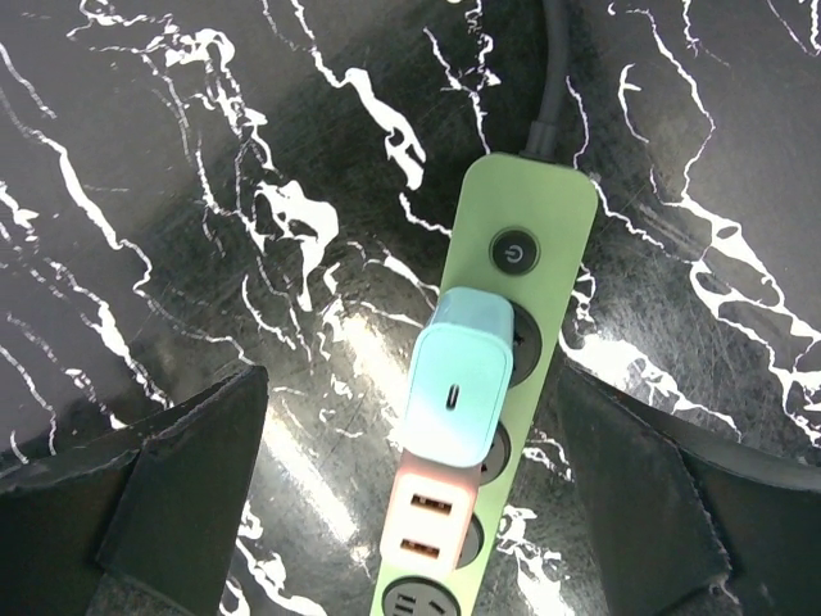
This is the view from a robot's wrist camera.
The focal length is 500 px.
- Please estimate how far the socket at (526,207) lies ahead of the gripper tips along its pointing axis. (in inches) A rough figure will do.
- roughly 2 in
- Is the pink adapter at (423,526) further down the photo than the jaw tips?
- yes
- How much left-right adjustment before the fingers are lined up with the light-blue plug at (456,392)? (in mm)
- 13 mm right
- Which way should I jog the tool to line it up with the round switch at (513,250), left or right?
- right
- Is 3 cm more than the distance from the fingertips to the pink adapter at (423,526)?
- no
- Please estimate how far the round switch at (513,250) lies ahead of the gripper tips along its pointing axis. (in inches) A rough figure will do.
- roughly 2 in
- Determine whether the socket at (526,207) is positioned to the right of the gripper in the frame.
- yes
